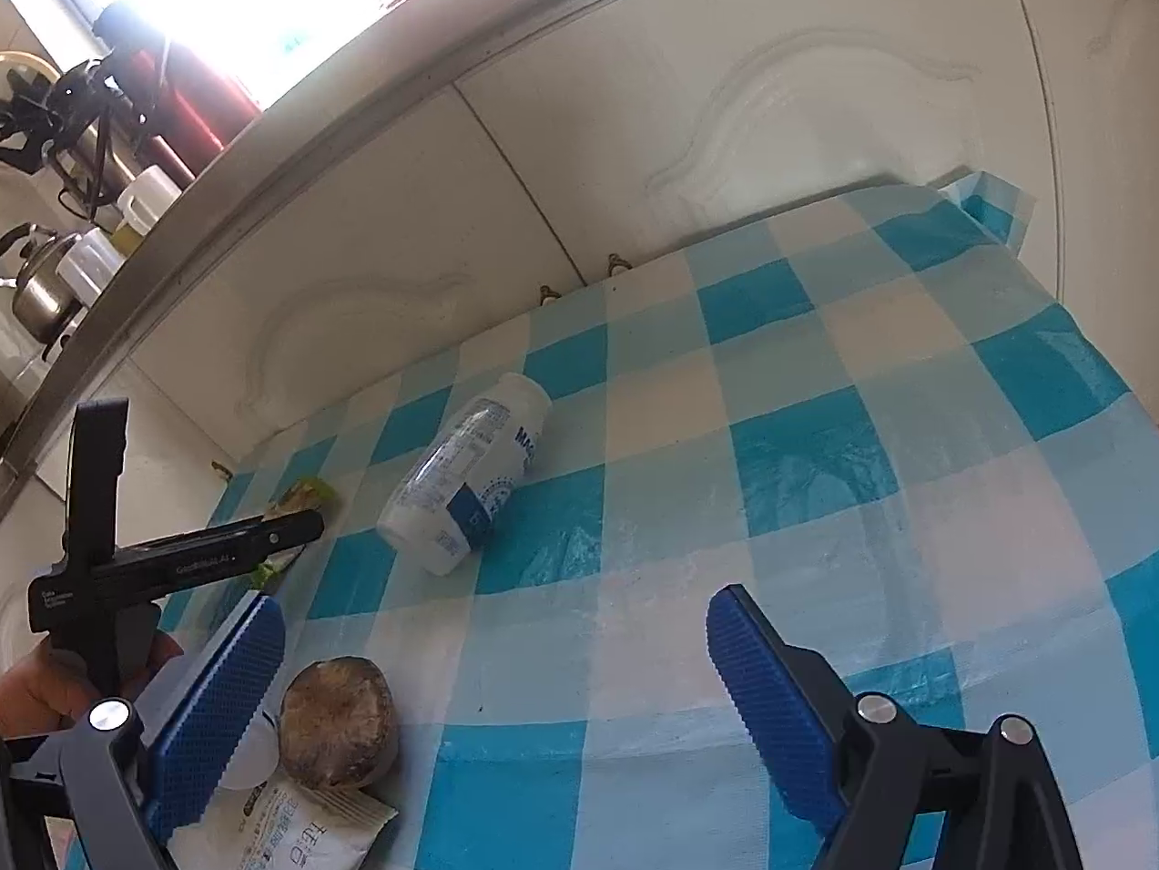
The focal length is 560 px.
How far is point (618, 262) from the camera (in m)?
0.35
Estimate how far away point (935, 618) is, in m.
0.12
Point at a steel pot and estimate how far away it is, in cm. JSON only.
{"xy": [44, 301], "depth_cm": 69.5}
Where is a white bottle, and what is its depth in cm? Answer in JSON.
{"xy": [439, 515], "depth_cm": 22.3}
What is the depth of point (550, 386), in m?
0.30
